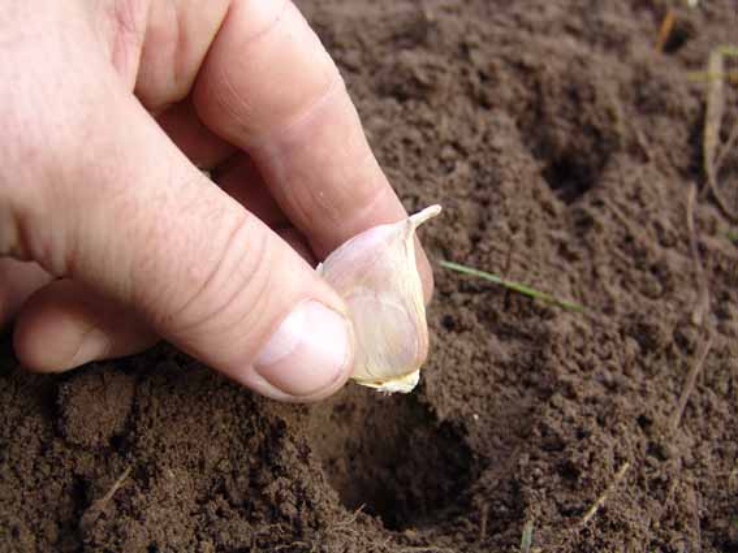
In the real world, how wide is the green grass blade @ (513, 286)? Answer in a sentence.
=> Edge to edge, the green grass blade @ (513, 286) spans 0.002 m.
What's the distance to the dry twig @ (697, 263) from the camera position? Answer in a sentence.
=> The distance between the lens and the dry twig @ (697, 263) is 0.290 m.
